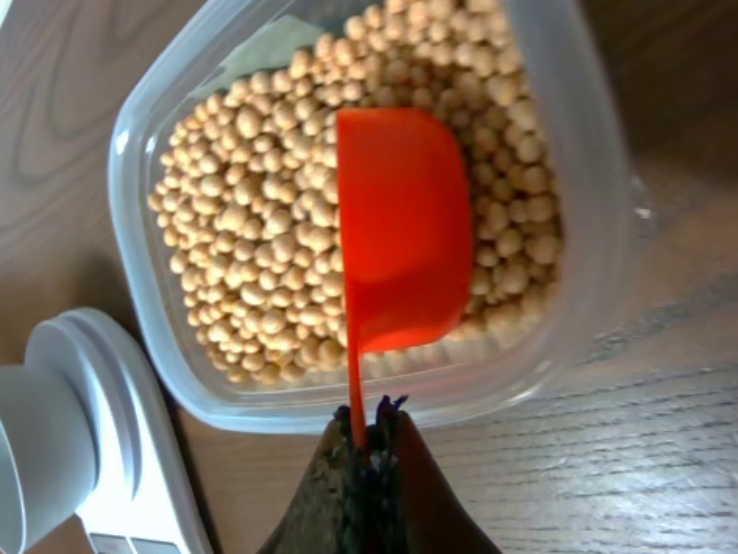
1. Depth reading at the point at x=695, y=389?
14.4 cm
2. Distance between the point at x=695, y=389 and the point at x=431, y=111 please
10.7 cm
3. Compare the depth of the point at x=431, y=111 and the point at x=233, y=119. Which is farther?
the point at x=233, y=119
4. When you look at this picture and think about how far things are from the camera, which would you say is nearer, the point at x=461, y=241 or the point at x=67, y=322?
the point at x=461, y=241
